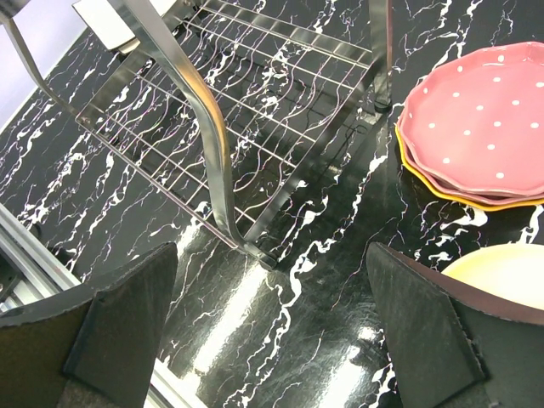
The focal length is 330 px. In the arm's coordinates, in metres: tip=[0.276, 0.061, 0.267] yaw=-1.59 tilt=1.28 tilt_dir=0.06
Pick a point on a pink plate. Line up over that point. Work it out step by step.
Pink plate: pixel (473, 127)
Where the gripper would land: (336, 309)
Gap right in the image ≈ 0.168 m
Gap up in the image ≈ 0.178 m
Image right, in the arm's axes = (cos(yaw), sin(yaw)) = (cos(-1.59), sin(-1.59)) = (-0.019, -1.000)
Image up, in the arm's axes = (-sin(yaw), cos(yaw)) = (1.000, -0.019)
Move = gap right · image right + gap up · image up = 0.168 · (-0.019, -1.000) + 0.178 · (1.000, -0.019) = (0.175, -0.171) m
Target = tip + move = (0.276, 0.061) + (0.175, -0.171) = (0.451, -0.110) m
Distance to move = √(0.175² + (-0.171)²) = 0.245 m
Already lined up (within 0.02 m)? 0.245 ≥ 0.02, so no
